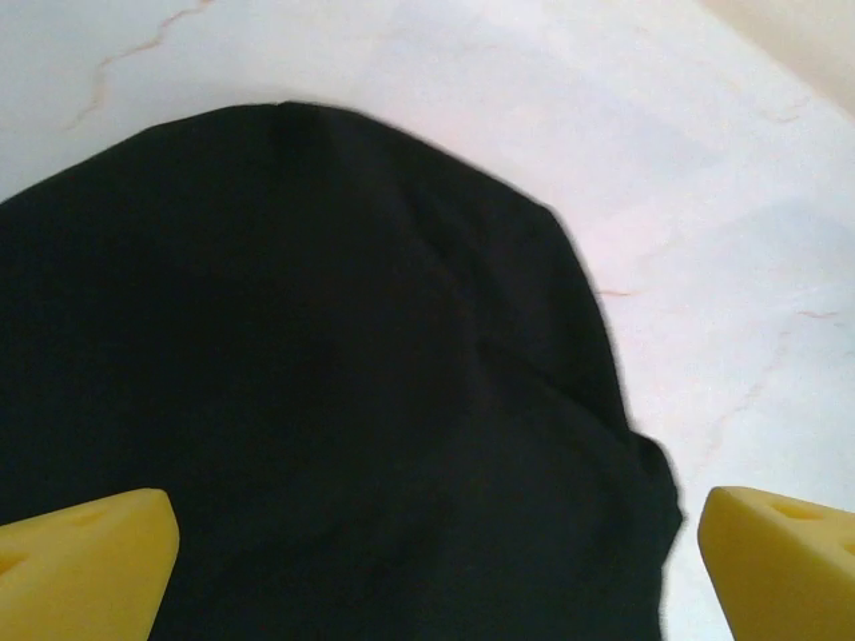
Query: what's the forward distance to the black cloth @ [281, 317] from the fingertips along the tool axis
A rough figure will do.
Result: about 111 mm
Query: how much to nudge the hand left or right for the black cloth
A rough figure will do.
Result: left: 58 mm
